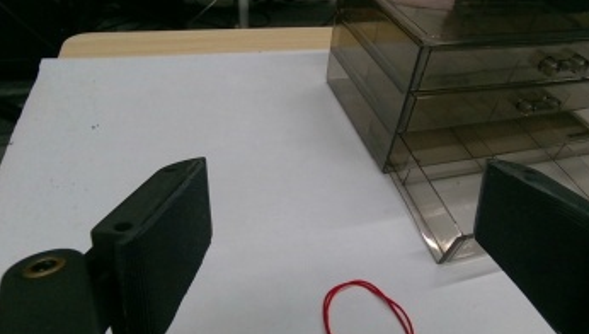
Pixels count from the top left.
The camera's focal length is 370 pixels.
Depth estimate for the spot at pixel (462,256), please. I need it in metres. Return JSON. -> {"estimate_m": 0.224}
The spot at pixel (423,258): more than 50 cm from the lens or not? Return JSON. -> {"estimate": false}
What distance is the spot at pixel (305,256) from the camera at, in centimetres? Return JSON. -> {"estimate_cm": 22.5}
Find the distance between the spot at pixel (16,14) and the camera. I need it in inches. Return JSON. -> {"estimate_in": 44.9}
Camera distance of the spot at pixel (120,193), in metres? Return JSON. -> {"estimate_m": 0.252}
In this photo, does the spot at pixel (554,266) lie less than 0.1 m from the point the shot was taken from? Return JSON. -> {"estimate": true}
